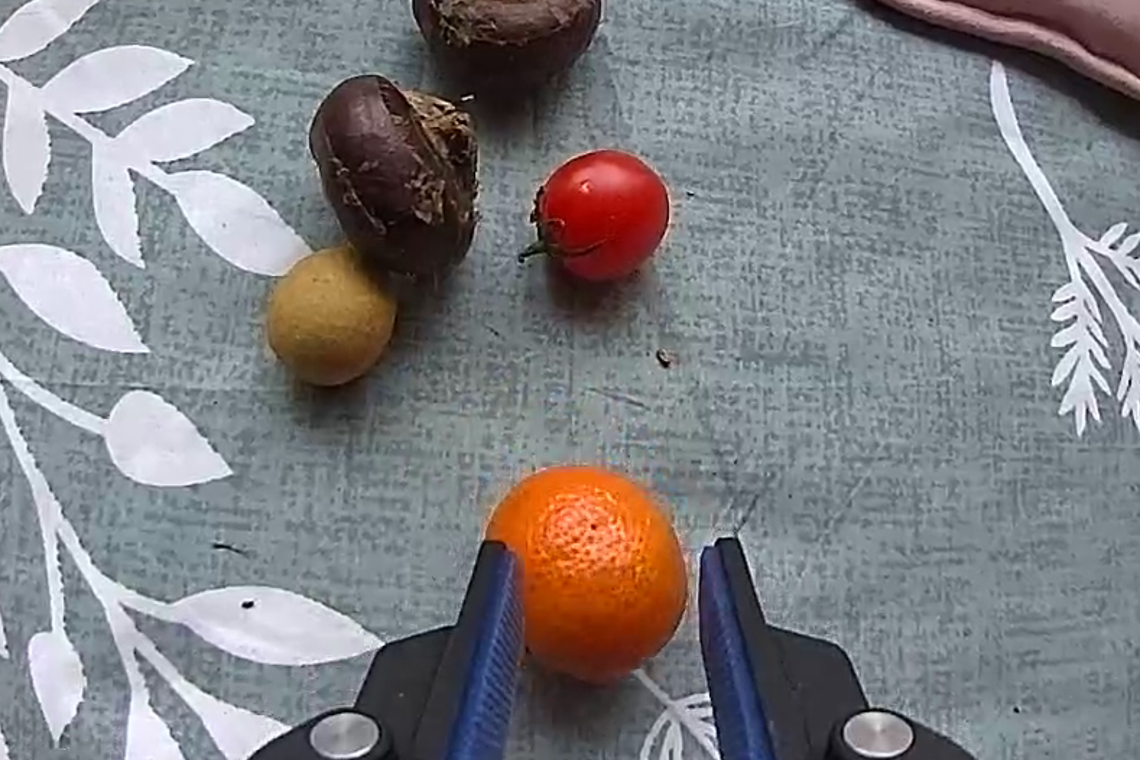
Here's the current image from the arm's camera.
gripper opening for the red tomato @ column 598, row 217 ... 3 centimetres.
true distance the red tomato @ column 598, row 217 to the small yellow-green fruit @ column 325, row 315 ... 6 centimetres.
